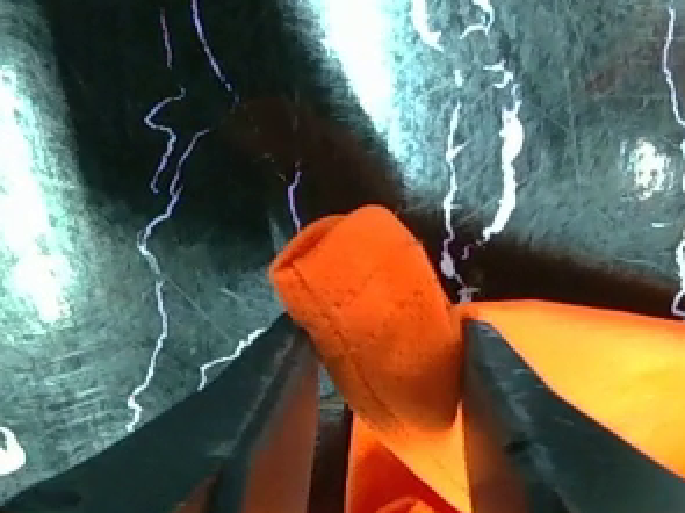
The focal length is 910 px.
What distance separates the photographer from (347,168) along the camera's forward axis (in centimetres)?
15.4

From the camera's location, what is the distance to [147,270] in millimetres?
155

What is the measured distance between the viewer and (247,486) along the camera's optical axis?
0.082 m

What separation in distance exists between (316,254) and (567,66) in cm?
5.8

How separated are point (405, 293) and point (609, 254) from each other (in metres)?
0.062

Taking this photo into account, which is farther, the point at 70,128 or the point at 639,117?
the point at 639,117

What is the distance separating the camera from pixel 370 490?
187mm

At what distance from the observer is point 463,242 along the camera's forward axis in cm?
16.8

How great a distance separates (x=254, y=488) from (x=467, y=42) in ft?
0.288

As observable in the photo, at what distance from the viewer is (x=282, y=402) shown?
10.6 cm

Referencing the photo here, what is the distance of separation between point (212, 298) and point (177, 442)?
0.071 metres

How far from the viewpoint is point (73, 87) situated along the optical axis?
0.444ft

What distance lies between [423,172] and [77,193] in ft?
0.189

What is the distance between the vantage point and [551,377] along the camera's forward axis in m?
0.174

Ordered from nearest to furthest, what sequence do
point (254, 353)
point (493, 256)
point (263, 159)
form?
point (254, 353) → point (263, 159) → point (493, 256)

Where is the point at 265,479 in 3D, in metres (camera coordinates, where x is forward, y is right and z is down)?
(0.085, -0.007, 0.020)

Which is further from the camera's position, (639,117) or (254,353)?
(639,117)

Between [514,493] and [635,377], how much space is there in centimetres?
11.3

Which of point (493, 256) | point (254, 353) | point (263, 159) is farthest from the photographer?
point (493, 256)

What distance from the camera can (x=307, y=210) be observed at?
0.513 feet

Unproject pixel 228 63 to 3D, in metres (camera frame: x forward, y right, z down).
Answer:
(0.139, -0.017, -0.030)

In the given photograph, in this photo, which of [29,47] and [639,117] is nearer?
[29,47]

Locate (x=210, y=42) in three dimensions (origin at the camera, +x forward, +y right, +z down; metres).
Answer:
(0.136, -0.020, -0.032)
